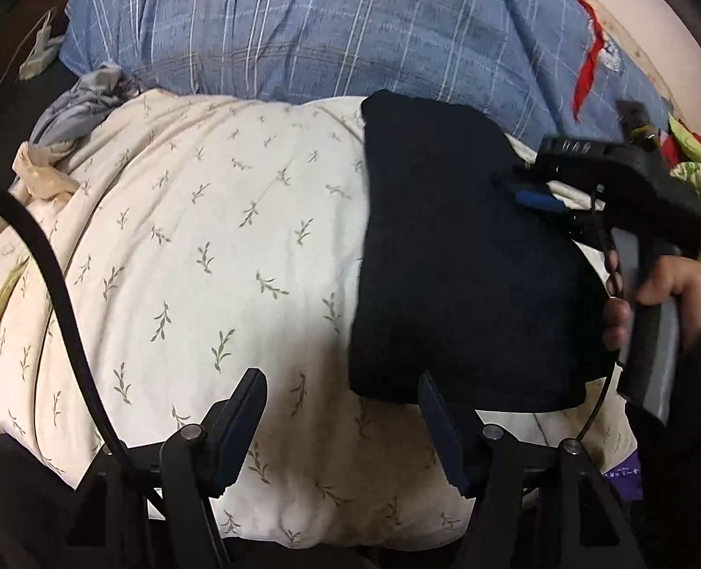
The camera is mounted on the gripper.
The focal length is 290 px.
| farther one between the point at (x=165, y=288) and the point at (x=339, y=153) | point at (x=339, y=153) |
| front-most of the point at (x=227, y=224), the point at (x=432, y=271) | point at (x=432, y=271) |
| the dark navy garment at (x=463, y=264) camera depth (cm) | 16.9 |
